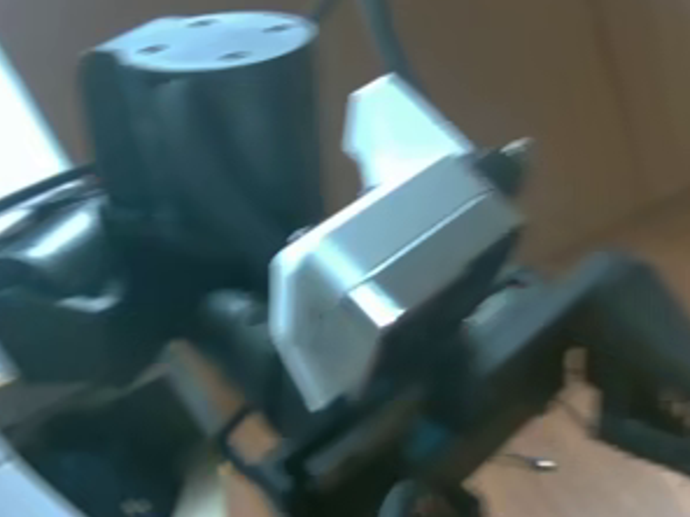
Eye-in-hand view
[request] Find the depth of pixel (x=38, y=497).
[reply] around 0.471 m
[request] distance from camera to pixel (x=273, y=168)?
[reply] around 0.226 m
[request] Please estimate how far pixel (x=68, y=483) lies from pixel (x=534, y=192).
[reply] around 1.636 m
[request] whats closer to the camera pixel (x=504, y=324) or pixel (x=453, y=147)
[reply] pixel (x=453, y=147)
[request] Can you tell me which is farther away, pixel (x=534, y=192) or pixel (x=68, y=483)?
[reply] pixel (x=68, y=483)
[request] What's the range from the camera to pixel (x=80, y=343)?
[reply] around 0.268 m
